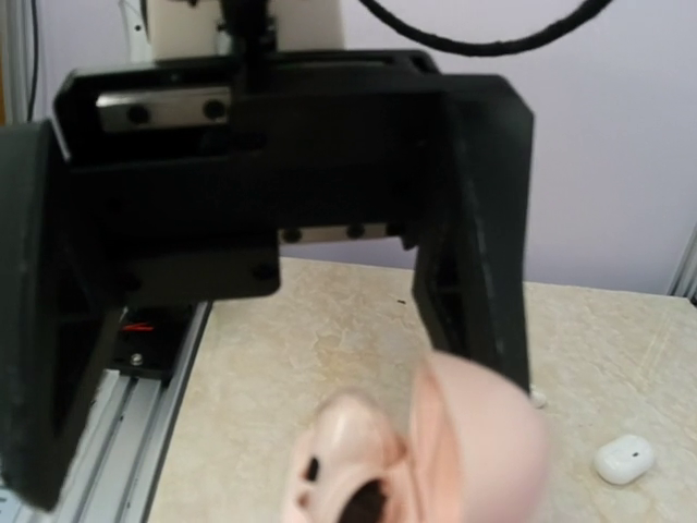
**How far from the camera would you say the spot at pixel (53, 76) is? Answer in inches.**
It's 26.3 inches away.

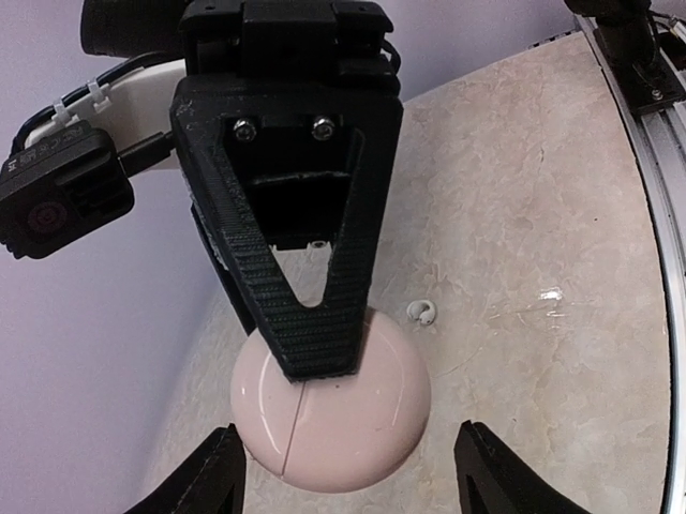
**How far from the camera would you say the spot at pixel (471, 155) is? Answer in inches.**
It's 17.2 inches away.

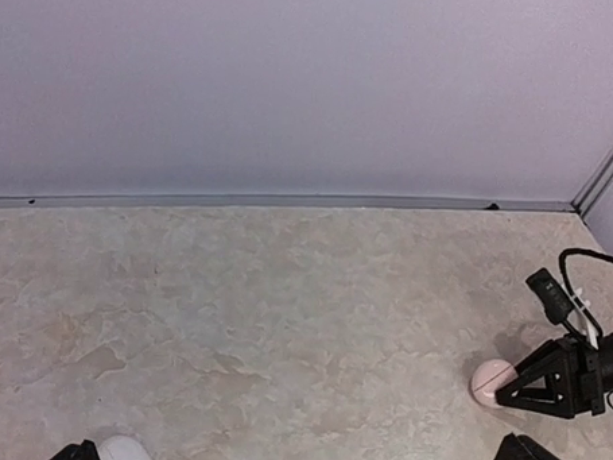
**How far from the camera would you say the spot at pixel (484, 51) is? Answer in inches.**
It's 20.8 inches away.

